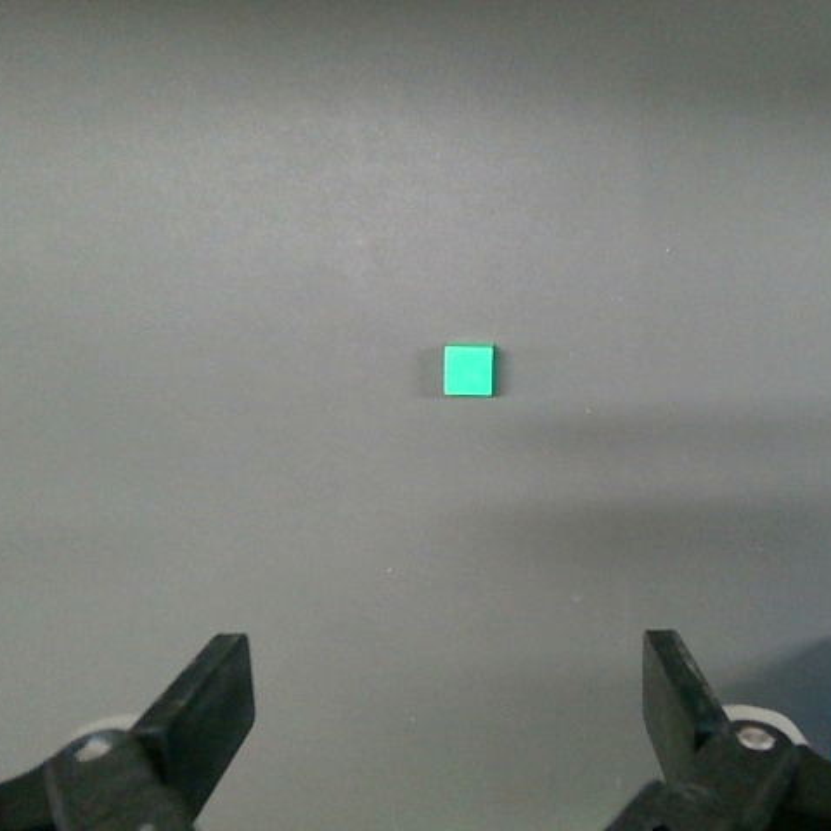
**Would the jaws have to travel up or down in the wrist-cam image to be aimed directly at the green cube?
(1) down
(2) up**
(2) up

**Along the tool's pointing axis, how far past the tip is the green cube?
(1) 7.3 centimetres
(2) 74.5 centimetres
(3) 15.9 centimetres
(4) 34.4 centimetres**
(4) 34.4 centimetres

